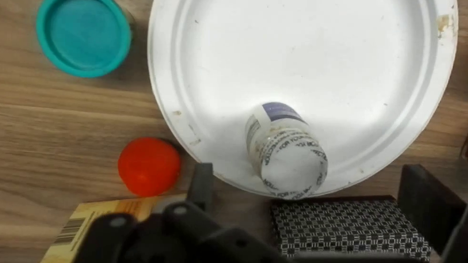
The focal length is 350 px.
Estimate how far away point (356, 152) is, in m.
0.28
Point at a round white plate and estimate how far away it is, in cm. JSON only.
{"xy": [297, 49], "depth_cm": 26.3}
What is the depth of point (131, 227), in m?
0.10
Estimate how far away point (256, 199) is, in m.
0.30
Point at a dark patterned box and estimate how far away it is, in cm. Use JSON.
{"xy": [349, 225], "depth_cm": 25.9}
